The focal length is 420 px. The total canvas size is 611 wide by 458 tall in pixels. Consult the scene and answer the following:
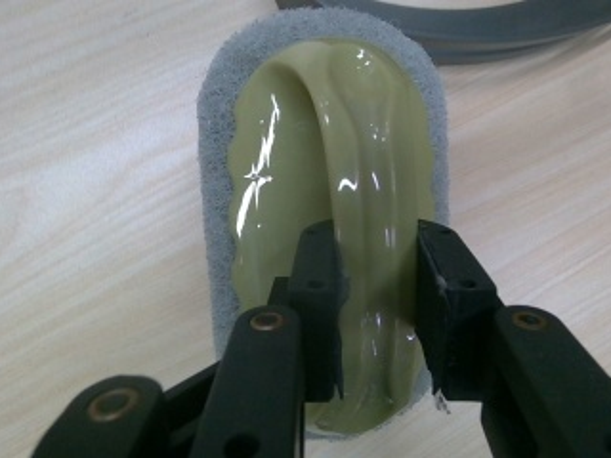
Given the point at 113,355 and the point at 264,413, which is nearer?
the point at 264,413

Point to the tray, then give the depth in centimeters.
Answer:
(476,23), 20.1 centimeters

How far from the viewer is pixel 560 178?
0.728 feet

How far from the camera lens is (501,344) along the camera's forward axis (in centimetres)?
6.6

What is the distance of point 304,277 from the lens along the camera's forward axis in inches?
3.02

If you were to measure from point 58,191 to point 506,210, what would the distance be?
225 millimetres

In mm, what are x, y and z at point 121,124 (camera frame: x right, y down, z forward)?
(-84, -47, 195)

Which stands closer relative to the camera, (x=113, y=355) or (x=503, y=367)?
(x=503, y=367)

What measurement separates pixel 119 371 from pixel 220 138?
157 mm

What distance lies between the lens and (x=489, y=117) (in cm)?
21.3

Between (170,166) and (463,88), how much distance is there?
0.151 meters

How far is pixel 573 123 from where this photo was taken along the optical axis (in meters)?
0.218

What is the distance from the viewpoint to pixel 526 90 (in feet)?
0.698

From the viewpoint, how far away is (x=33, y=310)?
0.665 feet

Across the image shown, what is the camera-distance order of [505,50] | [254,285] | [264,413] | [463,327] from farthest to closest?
1. [505,50]
2. [254,285]
3. [463,327]
4. [264,413]

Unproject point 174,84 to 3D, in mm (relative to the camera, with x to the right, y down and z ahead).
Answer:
(-60, -66, 195)

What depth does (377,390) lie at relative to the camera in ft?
0.313

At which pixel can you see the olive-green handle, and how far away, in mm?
[337, 180], 89 mm
